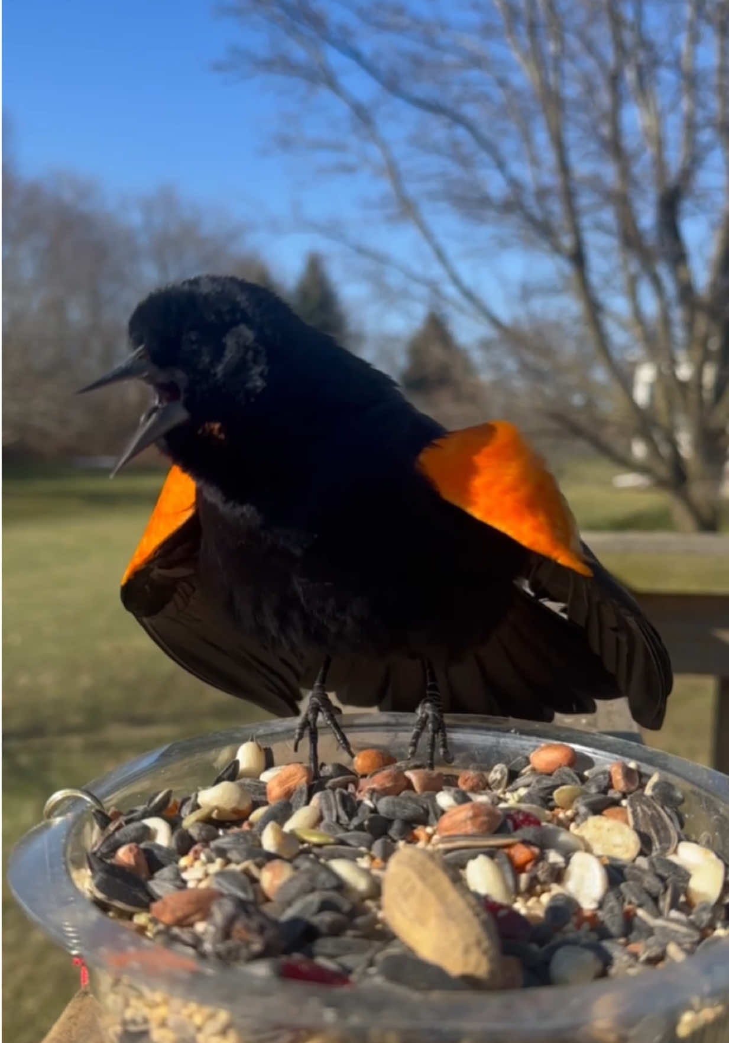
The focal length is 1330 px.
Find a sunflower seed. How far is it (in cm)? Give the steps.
Position in the image: (651, 824)
Endpoints: (631, 793), (670, 853)
Apparent size = √((670 − 631)² + (853 − 793)²) = 72 px
Actual size ≈ 1.6 cm
Depth = focal length × actual size / apparent size = 1330 × 1.6 / 72 = 29.6 cm
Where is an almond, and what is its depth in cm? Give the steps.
Position in the image: (439, 917)
Endpoints: (389, 861), (499, 985)
Apparent size = √((499 − 389)² + (985 − 861)²) = 166 px
Actual size ≈ 3.1 cm
Depth = focal length × actual size / apparent size = 1330 × 3.1 / 166 = 24.8 cm
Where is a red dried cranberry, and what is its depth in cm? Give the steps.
Position in the image: (311, 972)
Endpoints: (279, 966), (349, 981)
Apparent size = √((349 − 279)² + (981 − 966)²) = 72 px
Actual size ≈ 1.3 cm
Depth = focal length × actual size / apparent size = 1330 × 1.3 / 72 = 24.0 cm
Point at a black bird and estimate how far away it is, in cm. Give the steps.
Position in the image: (360, 535)
Endpoints: (106, 376), (656, 727)
Apparent size = √((656 − 106)² + (727 − 376)²) = 652 px
Actual size ≈ 17.2 cm
Depth = focal length × actual size / apparent size = 1330 × 17.2 / 652 = 35.1 cm
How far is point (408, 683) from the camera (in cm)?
41.9
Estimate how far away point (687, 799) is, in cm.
31.2
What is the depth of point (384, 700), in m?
0.426
